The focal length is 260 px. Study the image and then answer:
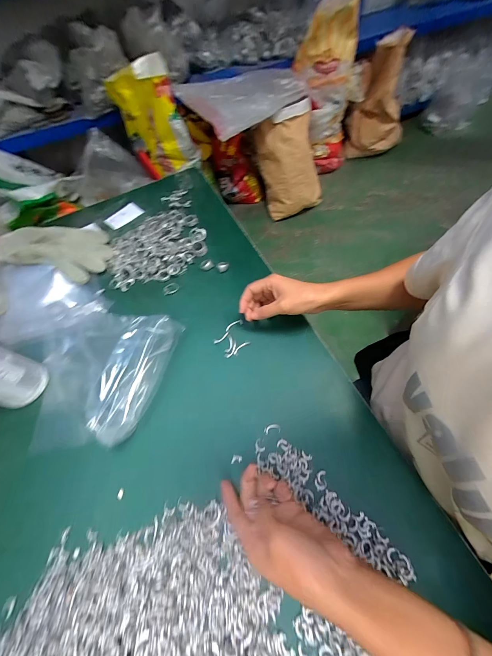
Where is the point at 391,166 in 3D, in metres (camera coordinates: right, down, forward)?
(0.996, -1.115, 1.750)

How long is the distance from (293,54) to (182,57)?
602 millimetres

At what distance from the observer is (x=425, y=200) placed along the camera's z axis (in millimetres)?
1548

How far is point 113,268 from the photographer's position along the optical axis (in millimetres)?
523

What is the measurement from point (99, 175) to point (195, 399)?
1.383 meters

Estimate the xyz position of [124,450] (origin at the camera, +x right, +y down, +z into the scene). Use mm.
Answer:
(-164, 164, 369)

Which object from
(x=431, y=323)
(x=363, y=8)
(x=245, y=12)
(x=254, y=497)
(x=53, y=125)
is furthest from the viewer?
(x=363, y=8)

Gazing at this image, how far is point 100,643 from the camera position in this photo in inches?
10.84

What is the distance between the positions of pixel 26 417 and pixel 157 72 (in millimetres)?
1445

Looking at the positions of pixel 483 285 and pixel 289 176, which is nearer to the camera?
pixel 483 285

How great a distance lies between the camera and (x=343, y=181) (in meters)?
1.741

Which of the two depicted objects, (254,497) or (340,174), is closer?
(254,497)

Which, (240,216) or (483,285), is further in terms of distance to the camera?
(240,216)

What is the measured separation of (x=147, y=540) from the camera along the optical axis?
0.324 m

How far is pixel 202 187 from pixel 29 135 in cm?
112.2

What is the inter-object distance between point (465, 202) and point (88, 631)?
2184 millimetres

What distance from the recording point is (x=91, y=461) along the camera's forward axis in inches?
14.52

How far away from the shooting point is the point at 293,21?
4.225 feet

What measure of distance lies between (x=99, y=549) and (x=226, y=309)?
0.350 m

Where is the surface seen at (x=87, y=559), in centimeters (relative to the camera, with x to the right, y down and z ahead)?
(-18.1, 26.2, 31.7)

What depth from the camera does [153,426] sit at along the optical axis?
0.383 metres

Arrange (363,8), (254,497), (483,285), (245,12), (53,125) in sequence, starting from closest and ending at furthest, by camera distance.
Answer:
(483,285), (254,497), (53,125), (245,12), (363,8)

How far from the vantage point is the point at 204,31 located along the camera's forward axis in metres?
1.290
